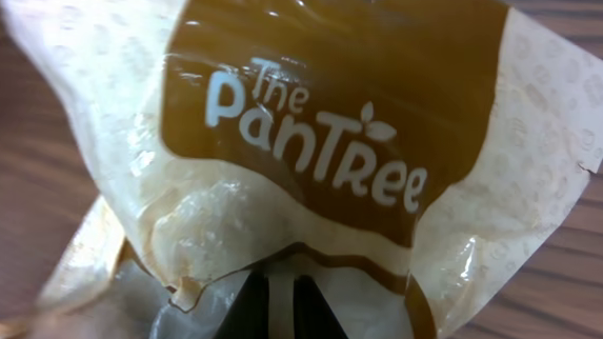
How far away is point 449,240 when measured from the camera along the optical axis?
103 mm

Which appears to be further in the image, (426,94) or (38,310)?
(38,310)

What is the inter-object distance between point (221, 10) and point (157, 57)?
0.091 feet

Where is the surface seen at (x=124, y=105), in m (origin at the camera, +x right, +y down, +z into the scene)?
(-0.064, -0.023, 0.121)

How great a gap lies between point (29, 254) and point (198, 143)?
90 mm

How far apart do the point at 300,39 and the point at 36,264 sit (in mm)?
135

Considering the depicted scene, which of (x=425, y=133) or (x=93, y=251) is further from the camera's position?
(x=93, y=251)

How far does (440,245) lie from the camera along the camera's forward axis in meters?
0.103

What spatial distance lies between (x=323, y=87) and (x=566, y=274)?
89 millimetres

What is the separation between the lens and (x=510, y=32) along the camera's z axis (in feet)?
0.316

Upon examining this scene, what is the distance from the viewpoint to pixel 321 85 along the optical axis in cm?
10.4

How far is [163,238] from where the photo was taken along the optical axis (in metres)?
0.108

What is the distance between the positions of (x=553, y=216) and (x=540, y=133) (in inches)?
0.95

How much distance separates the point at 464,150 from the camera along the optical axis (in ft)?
0.330

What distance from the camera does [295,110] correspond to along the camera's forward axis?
0.344 feet

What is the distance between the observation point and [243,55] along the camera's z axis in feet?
0.356

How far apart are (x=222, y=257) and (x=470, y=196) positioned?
0.251 ft

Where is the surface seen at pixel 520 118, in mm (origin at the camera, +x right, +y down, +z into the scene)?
(61, -14, 97)

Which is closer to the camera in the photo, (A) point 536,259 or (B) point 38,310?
(A) point 536,259

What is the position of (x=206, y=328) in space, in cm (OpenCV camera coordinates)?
(-2.9, 4.9, 10.4)

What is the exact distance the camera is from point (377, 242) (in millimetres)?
100
